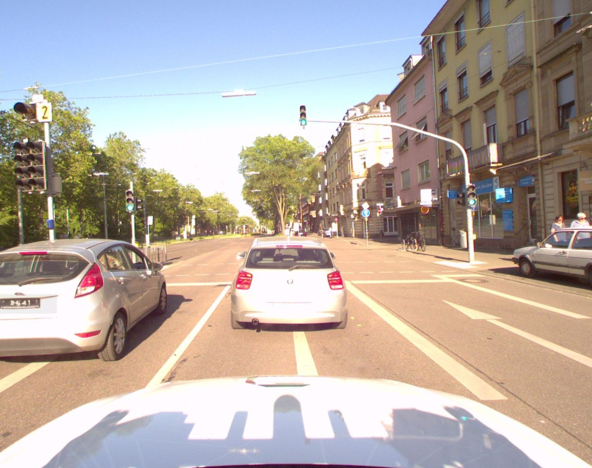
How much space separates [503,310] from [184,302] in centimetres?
618

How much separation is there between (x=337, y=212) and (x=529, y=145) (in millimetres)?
50040

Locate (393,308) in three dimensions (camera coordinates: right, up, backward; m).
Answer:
(1.80, -1.37, -7.39)

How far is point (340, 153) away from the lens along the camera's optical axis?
61.5m

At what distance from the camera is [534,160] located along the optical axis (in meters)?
17.3

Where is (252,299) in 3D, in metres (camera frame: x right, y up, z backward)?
(-0.62, -0.91, -5.40)

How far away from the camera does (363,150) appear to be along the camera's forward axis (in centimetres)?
5042

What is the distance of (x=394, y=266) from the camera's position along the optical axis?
15143mm

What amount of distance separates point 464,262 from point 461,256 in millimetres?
2039

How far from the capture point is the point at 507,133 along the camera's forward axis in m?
19.0

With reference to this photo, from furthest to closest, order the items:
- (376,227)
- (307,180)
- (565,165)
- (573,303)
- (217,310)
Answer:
(307,180), (376,227), (565,165), (573,303), (217,310)

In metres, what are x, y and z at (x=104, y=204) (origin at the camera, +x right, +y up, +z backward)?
(-28.77, 4.32, -55.83)

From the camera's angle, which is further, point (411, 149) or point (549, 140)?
point (411, 149)

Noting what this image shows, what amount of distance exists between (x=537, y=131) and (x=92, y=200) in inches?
2146

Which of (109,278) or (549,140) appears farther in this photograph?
(549,140)

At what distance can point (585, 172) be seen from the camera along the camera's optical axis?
13868mm

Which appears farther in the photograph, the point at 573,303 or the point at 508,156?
the point at 508,156

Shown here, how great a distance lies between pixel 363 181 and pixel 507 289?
41.0m

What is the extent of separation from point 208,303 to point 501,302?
593cm

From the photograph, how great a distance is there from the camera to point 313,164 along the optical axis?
65.6m

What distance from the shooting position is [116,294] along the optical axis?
4.44 metres

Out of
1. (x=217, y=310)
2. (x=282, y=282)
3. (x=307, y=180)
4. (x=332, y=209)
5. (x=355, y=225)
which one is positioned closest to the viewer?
(x=282, y=282)

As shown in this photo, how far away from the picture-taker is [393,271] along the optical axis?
13559 mm
